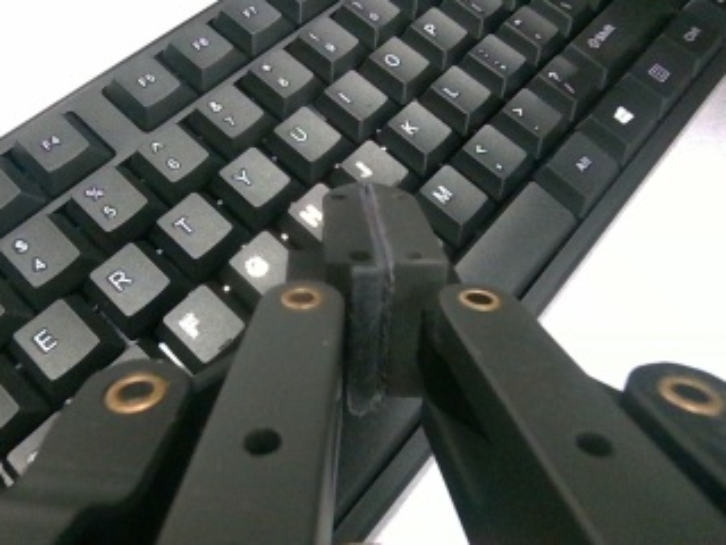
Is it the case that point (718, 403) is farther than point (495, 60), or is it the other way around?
point (495, 60)

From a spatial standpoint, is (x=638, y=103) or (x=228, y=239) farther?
(x=638, y=103)

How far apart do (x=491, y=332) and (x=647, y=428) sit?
2.2cm

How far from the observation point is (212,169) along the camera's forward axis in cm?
12.3

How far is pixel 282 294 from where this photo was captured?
7.8 centimetres

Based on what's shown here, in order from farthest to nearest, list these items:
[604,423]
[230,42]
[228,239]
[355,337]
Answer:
[230,42]
[228,239]
[355,337]
[604,423]

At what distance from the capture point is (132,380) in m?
0.063

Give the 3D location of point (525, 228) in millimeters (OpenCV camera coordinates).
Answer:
(42, -11, 130)

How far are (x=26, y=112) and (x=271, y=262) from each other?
10.2 centimetres

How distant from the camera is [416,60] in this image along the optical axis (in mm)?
145

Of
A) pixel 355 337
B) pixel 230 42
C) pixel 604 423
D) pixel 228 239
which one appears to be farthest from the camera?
pixel 230 42

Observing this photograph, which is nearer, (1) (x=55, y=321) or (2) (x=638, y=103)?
(1) (x=55, y=321)

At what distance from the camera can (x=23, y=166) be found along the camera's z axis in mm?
116

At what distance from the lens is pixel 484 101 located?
0.469ft

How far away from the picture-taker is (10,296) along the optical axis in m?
0.103

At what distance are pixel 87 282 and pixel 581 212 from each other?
0.126 m

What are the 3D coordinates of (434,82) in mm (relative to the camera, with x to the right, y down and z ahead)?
(20, -55, 143)

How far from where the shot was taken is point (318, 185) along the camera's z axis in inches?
4.88

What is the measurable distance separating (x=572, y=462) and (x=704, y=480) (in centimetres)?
1.6

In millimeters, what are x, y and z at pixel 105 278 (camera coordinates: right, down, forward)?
(-57, 1, 105)

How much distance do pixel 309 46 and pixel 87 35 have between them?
0.275 feet

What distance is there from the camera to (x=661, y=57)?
16.2 cm

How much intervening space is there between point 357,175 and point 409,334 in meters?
0.055
